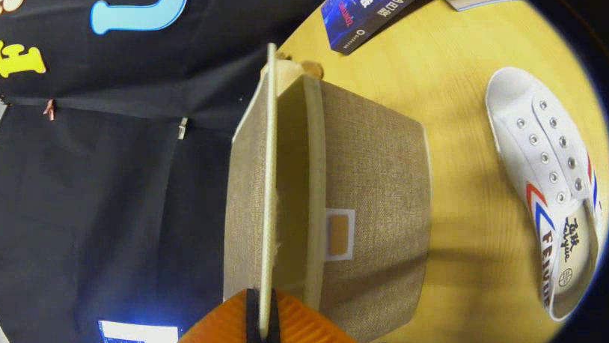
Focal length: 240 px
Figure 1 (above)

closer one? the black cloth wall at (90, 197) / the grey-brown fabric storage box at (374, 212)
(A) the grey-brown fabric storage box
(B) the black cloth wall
(A) the grey-brown fabric storage box
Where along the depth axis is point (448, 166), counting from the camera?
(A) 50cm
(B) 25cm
(B) 25cm
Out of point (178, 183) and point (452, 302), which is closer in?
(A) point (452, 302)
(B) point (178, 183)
(A) point (452, 302)
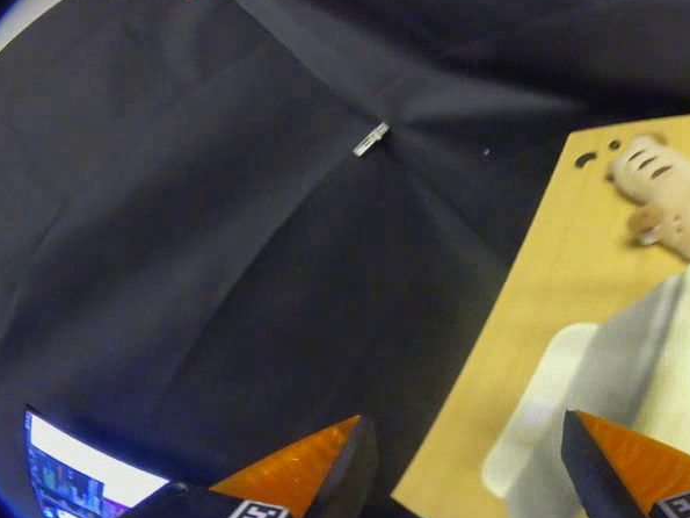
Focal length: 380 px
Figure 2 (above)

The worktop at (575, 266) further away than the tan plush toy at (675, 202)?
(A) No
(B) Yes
(B) Yes
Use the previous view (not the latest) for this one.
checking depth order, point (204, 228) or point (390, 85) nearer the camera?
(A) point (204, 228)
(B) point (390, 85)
(B) point (390, 85)
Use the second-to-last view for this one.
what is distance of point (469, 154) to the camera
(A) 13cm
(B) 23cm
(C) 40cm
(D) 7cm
(B) 23cm
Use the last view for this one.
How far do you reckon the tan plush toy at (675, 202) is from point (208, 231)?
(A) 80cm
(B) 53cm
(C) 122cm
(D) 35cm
(A) 80cm
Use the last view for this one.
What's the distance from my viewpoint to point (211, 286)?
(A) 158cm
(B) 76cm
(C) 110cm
(B) 76cm
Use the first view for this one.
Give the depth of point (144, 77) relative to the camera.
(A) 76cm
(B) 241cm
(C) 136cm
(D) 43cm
(A) 76cm
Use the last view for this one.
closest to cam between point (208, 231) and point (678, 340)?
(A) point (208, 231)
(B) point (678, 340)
(B) point (678, 340)
